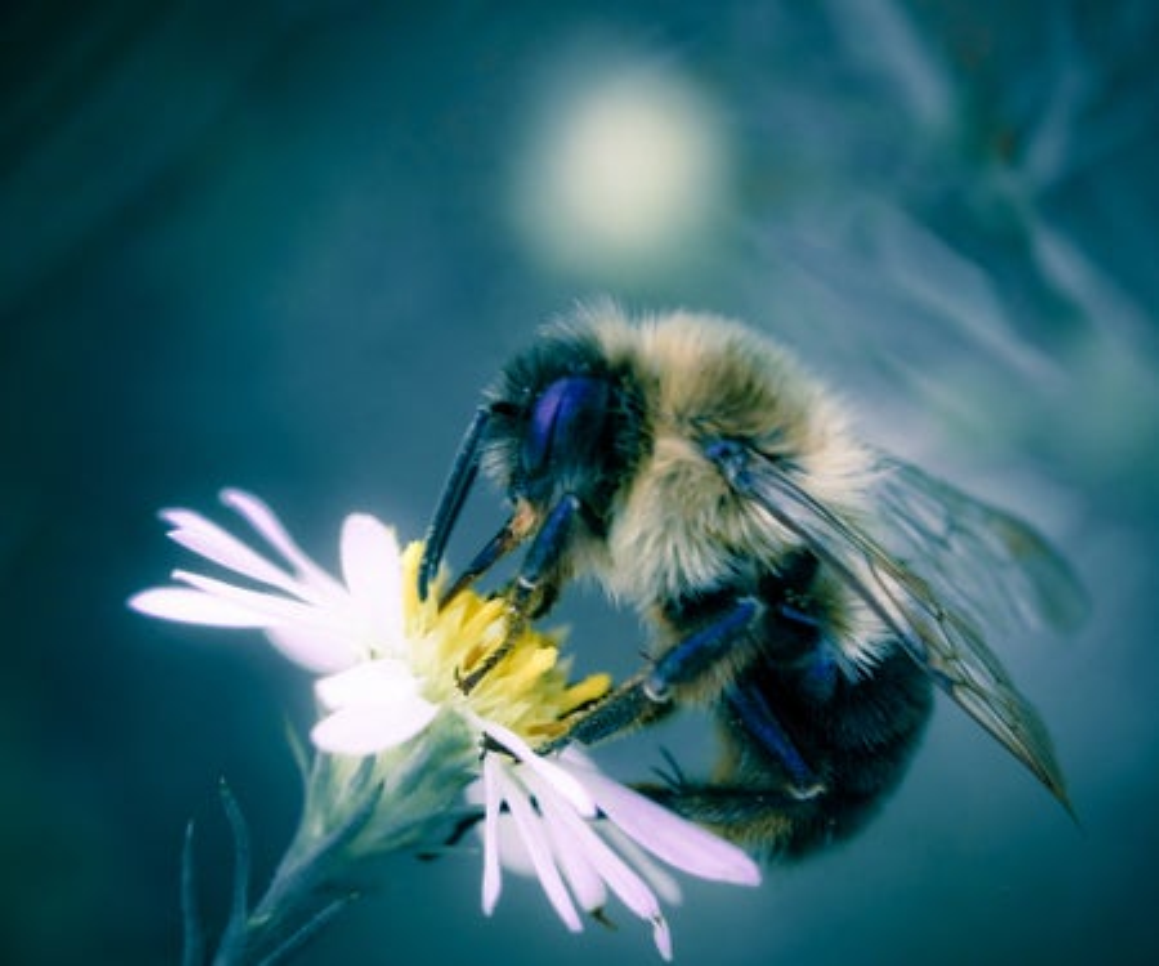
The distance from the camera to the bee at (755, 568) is 4.5 centimeters.
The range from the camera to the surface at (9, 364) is 6.3 centimeters.
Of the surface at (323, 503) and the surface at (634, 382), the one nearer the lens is the surface at (634, 382).
